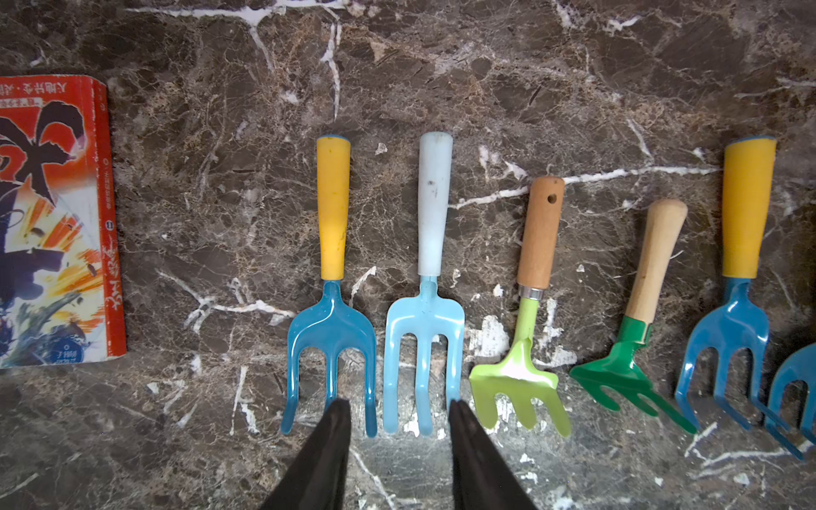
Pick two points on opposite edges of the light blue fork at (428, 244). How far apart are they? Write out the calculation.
Real span ≈ 21.4 cm
Opposite edges: (419, 431), (434, 132)
Span in pixels = sqrt((434 - 419)^2 + (431 - 132)^2) = 299 px
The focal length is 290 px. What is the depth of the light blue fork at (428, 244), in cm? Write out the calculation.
Depth = focal length * real span / span in pixels = 290 * 21.4 / 299 = 20.8 cm
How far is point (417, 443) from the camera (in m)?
0.24
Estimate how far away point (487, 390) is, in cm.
22.7
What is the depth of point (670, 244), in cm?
21.6
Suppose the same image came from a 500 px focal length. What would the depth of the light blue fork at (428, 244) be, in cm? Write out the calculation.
Depth = focal length * real span / span in pixels = 500 * 21.4 / 299 = 35.8 cm
